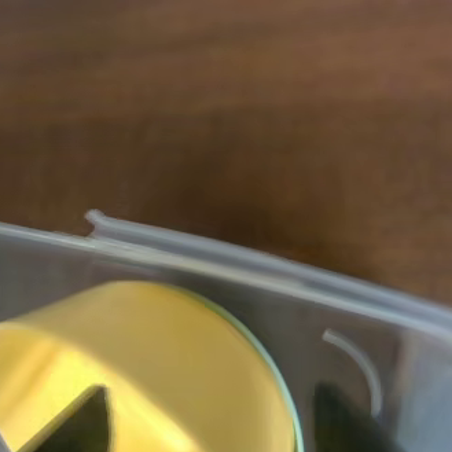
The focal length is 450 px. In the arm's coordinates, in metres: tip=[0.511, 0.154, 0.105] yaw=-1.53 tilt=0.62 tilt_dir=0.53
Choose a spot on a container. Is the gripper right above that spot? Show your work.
Container: pixel (426, 368)
Where the gripper would land: (280, 349)
Gap right in the image ≈ 0.059 m
Gap up in the image ≈ -0.004 m
Image right, in the arm's axes = (cos(yaw), sin(yaw)) = (cos(-1.53), sin(-1.53)) = (0.041, -0.999)
Image up, in the arm's axes = (-sin(yaw), cos(yaw)) = (0.999, 0.041)
Move = gap right × image right + gap up × image up = 0.059 × (0.041, -0.999) + (-0.004) × (0.999, 0.041) = (-0.002, -0.059) m
New position = tip + move = (0.511, 0.154) + (-0.002, -0.059) = (0.509, 0.095) m
Length of the move = √((-0.002)² + (-0.059)²) = 0.059 m
Lined up (within 0.02 m)? 0.059 ≥ 0.02, so no
